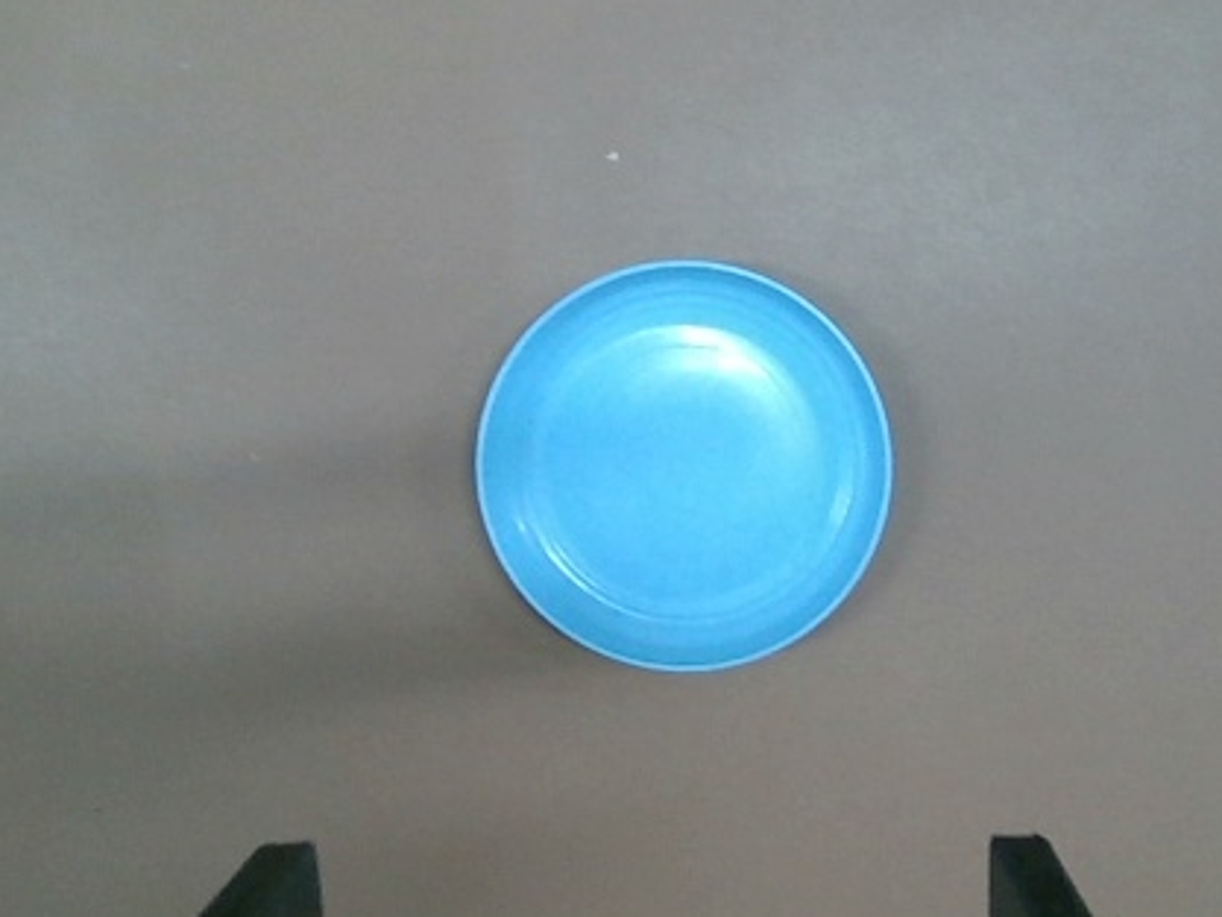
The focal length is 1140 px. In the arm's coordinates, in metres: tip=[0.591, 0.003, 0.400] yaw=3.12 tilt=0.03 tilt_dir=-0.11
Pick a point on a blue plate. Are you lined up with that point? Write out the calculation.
Blue plate: pixel (681, 440)
Where the gripper would land: (721, 474)
Offset right in the image: about -0.019 m
Offset up in the image: about 0.017 m
Image right, in the arm's axes = (cos(yaw), sin(yaw)) = (cos(3.12), sin(3.12)) = (-1.000, 0.022)
Image up, in the arm's axes = (-sin(yaw), cos(yaw)) = (-0.022, -1.000)
Move = offset right * image right + offset up * image up = -0.019 * (-1.000, 0.022) + 0.017 * (-0.022, -1.000) = (0.019, -0.017) m
New position = tip + move = (0.591, 0.003) + (0.019, -0.017) = (0.610, -0.014) m
Length of the move = sqrt(0.019^2 + (-0.017)^2) = 0.025 m
Lined up (within 0.02 m)? 0.025 >= 0.02, so no
